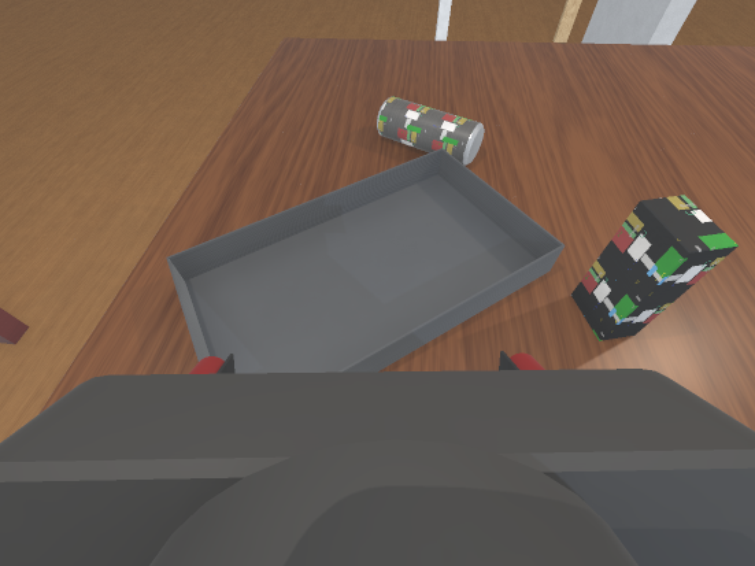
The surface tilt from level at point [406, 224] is 0 deg.
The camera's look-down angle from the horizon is 55 deg.
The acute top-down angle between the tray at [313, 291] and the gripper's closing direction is 29 deg.
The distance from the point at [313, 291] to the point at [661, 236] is 276 mm.
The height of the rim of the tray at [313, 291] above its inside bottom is 37 mm.
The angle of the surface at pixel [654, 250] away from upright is 0 deg.
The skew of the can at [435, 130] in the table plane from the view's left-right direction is 33 deg.
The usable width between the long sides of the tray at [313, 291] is 178 mm.
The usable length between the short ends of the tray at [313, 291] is 318 mm.
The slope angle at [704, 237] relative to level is 0 deg.
